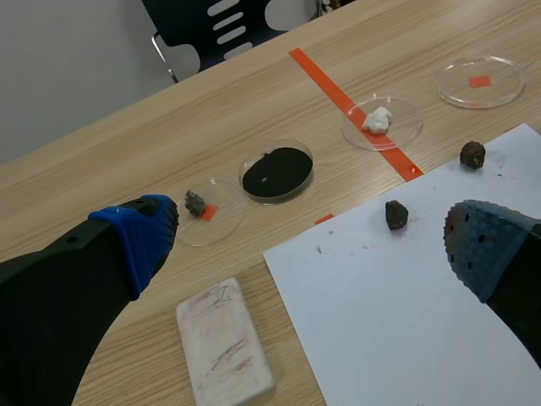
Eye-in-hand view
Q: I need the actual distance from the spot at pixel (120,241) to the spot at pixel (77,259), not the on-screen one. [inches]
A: 0.6 in
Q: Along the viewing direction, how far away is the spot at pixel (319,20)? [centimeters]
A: 57.4 cm
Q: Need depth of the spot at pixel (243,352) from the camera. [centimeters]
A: 26.7 cm
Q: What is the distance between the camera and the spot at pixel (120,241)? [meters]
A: 0.088 m
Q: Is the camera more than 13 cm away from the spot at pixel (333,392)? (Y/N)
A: Y
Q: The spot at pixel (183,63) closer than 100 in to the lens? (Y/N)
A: Y
